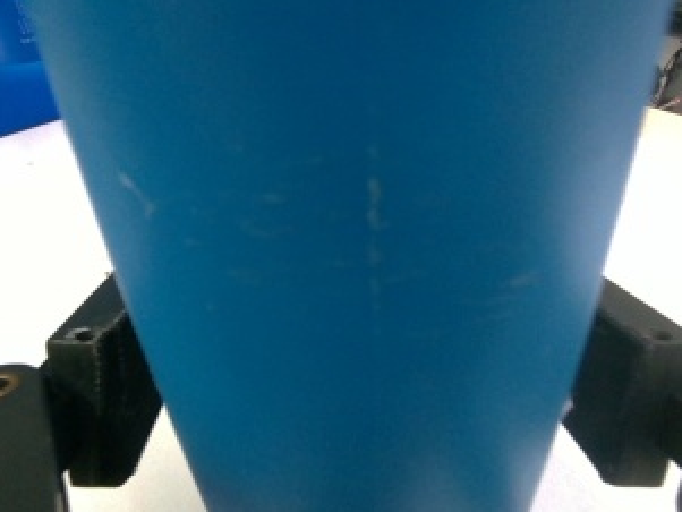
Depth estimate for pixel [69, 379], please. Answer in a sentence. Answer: Pixel [69, 379] lies at roughly 2.5 inches from the camera.
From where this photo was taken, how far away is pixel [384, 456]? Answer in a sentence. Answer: Looking through the camera, pixel [384, 456] is about 2.3 inches away.
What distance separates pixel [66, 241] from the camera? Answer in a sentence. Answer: The scene depth at pixel [66, 241] is 9.3 inches.
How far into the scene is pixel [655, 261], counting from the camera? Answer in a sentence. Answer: Pixel [655, 261] lies at roughly 8.2 inches from the camera.
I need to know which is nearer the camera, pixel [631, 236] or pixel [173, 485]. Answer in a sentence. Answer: In this photo, of pixel [631, 236] and pixel [173, 485], the one closer to the camera is pixel [173, 485].
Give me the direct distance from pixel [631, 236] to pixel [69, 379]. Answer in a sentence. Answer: Going straight from pixel [631, 236] to pixel [69, 379] covers 8.9 inches.
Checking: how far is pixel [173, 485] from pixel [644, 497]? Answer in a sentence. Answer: A straight line from pixel [173, 485] to pixel [644, 497] would be 4.9 inches long.
